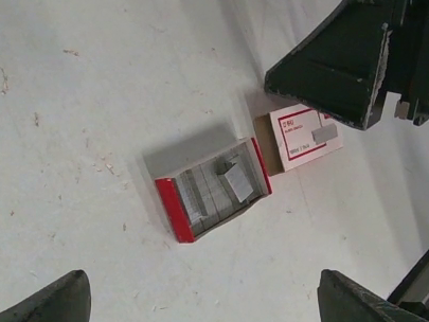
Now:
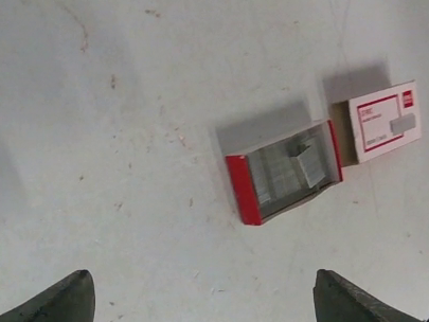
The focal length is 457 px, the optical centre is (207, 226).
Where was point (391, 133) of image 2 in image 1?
[314, 143]
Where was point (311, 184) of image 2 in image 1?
[241, 199]
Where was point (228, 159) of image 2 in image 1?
[157, 182]
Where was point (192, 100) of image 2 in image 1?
[116, 130]
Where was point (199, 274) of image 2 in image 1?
[139, 294]
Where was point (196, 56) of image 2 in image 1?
[117, 89]
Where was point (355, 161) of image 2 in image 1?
[281, 170]
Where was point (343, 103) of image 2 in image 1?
[265, 116]
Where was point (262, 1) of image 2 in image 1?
[177, 33]
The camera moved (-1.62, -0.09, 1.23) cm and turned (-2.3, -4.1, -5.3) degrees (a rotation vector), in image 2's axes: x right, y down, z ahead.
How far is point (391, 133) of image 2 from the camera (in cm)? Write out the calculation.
Same point in image 1: (314, 143)
Lens distortion: small
With the camera's turn undone = (314, 143) rotated by (2.3, 4.1, 5.3) degrees = (358, 134)
Parallax in x = 358 − 391 = -33 px
Pixels from centre = 358 − 207 = 151 px
Depth = (focal length × move right − pixels from centre × move ahead) ÷ parallax = (457 × (-1.62) − 151 × 1.23) ÷ (-33) = (-740.34 − 185.73) ÷ (-33) = -926.07 ÷ (-33) = 28.1 cm
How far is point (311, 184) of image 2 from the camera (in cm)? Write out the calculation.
Same point in image 1: (241, 199)
Lens distortion: small
With the camera's turn undone = (241, 199) rotated by (2.3, 4.1, 5.3) degrees = (277, 185)
Parallax in x = 277 − 311 = -34 px
Pixels from centre = 277 − 207 = 70 px
Depth = (focal length × move right − pixels from centre × move ahead) ÷ parallax = (457 × (-1.62) − 70 × 1.23) ÷ (-34) = (-740.34 − 86.1) ÷ (-34) = -826.44 ÷ (-34) = 24.3 cm
